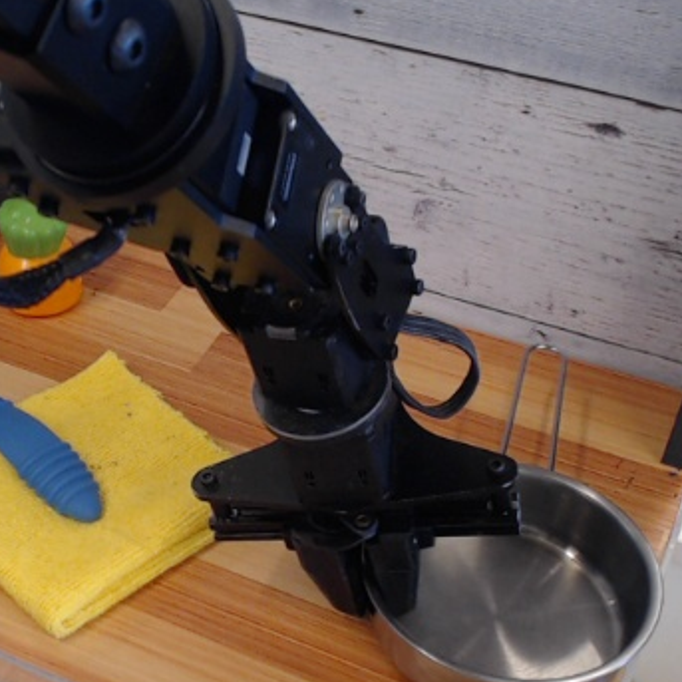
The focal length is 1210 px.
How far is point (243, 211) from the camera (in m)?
0.260
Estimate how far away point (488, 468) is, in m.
0.368
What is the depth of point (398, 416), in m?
0.390
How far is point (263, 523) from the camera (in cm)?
40.1
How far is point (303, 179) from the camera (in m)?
0.270
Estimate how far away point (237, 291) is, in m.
0.333
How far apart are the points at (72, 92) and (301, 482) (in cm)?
18.8
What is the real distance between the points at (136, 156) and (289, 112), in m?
0.055
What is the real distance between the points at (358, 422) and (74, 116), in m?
0.143
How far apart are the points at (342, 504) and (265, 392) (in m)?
0.052
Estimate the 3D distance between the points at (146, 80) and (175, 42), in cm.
0.9
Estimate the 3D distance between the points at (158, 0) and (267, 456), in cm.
20.4
